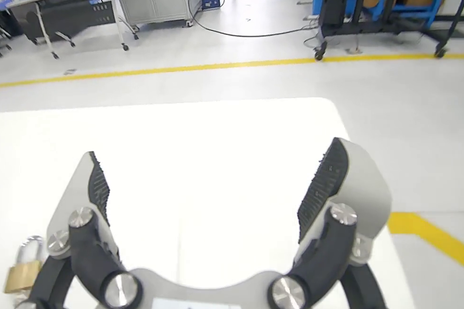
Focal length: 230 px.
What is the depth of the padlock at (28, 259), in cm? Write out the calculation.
Physical size ≈ 7.7 cm
Edge pixels: (14, 292), (39, 236)
Size in pixels = √((39 - 14)² + (292 - 236)²) = 61 px
Distance = focal length · physical size / size in pixels = 230 · 7.7 / 61 = 29.0 cm
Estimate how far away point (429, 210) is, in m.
0.93
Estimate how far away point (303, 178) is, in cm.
33.7
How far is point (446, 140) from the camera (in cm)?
117.5
